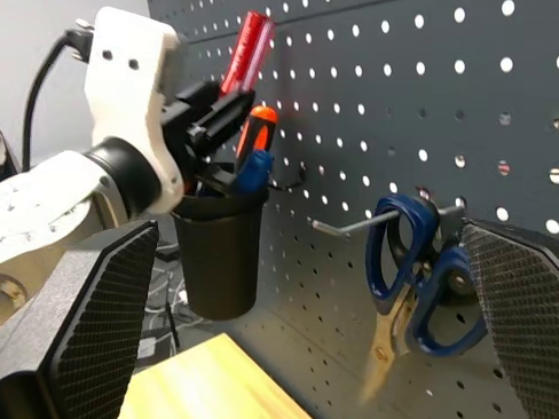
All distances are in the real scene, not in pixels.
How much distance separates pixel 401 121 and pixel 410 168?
0.090 ft

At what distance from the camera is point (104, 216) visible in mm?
226

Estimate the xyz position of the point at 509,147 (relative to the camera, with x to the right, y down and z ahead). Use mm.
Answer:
(106, -29, 208)

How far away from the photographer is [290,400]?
1.595 ft

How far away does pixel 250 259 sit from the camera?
14.29 inches

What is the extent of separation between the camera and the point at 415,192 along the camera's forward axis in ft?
0.85

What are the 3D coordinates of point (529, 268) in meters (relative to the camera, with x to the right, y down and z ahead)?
(0.045, 0.011, 0.082)

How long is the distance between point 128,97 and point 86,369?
0.665ft

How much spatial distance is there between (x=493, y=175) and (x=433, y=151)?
0.115 ft

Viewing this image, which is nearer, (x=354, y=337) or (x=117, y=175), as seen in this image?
(x=117, y=175)

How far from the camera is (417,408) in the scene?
33.0 centimetres

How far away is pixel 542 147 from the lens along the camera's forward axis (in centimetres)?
19.5

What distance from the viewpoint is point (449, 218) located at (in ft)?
0.78

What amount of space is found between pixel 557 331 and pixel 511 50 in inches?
6.22

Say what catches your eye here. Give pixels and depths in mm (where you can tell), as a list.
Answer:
- black cup (217, 244)
- orange screwdriver (259, 124): 317 mm

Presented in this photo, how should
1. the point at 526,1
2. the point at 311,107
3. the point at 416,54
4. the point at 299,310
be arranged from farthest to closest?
the point at 299,310, the point at 311,107, the point at 416,54, the point at 526,1

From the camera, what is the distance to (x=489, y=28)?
198mm
